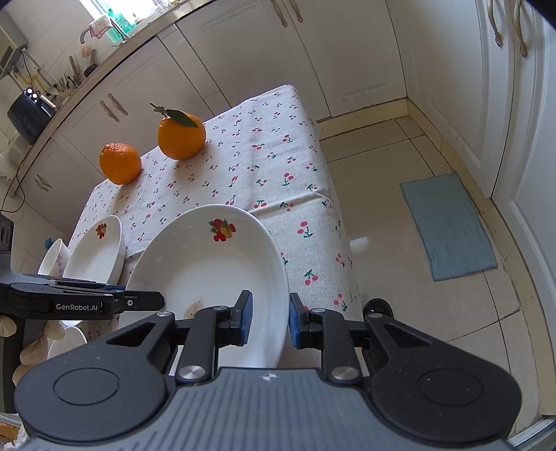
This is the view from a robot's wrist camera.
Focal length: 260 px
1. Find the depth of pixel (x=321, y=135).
About 113.4 centimeters from the camera.
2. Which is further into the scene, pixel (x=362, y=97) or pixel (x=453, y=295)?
I'd go with pixel (x=362, y=97).
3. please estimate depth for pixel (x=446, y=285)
Approximately 61.0 centimeters.
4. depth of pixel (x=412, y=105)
It's 91.2 centimeters away.
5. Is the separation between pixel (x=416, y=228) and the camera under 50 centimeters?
No.
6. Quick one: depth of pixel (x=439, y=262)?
It's 65.0 centimeters away.
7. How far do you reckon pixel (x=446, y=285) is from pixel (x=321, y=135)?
It comes to 85.5 centimeters.
